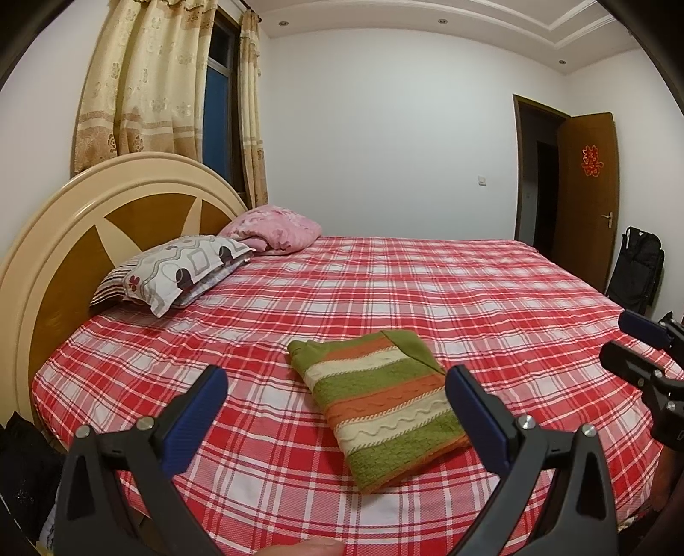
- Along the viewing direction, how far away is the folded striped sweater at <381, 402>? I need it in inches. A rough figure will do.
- 13in.
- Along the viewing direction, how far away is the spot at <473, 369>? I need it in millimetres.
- 433mm.
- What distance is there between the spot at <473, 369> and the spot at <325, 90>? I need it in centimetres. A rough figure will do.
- 243cm.
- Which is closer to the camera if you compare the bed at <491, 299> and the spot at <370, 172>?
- The bed at <491, 299>.
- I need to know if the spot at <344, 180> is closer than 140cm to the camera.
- No.
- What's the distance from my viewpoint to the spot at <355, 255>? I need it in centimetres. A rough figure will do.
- 118cm.
